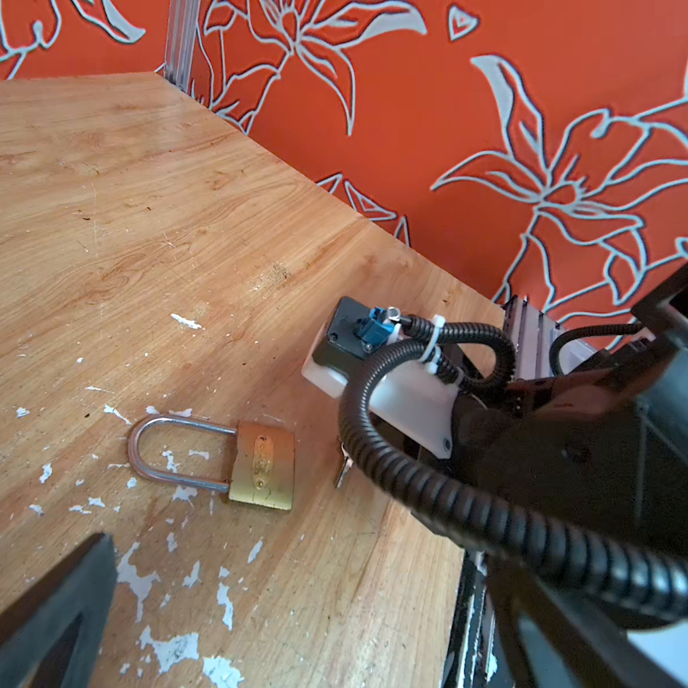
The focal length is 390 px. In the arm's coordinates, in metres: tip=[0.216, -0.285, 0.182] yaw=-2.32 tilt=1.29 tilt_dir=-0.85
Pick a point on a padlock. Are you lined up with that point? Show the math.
Padlock: at (260, 483)
Spot straight below the gripper: (188, 667)
Offset right in the picture: about 0.029 m
Offset up in the picture: about 0.091 m
Picture right, in the arm's axes = (cos(yaw), sin(yaw)) = (cos(-2.32), sin(-2.32)) = (-0.681, -0.732)
Picture up, in the arm's axes = (-sin(yaw), cos(yaw)) = (0.732, -0.681)
Move = offset right * picture right + offset up * picture up = 0.029 * (-0.681, -0.732) + 0.091 * (0.732, -0.681) = (0.047, -0.083) m
Target = tip + move = (0.216, -0.285) + (0.047, -0.083) = (0.263, -0.368) m
Length of the move = sqrt(0.047^2 + (-0.083)^2) = 0.095 m
Lined up (within 0.02 m)? 0.095 >= 0.02, so no
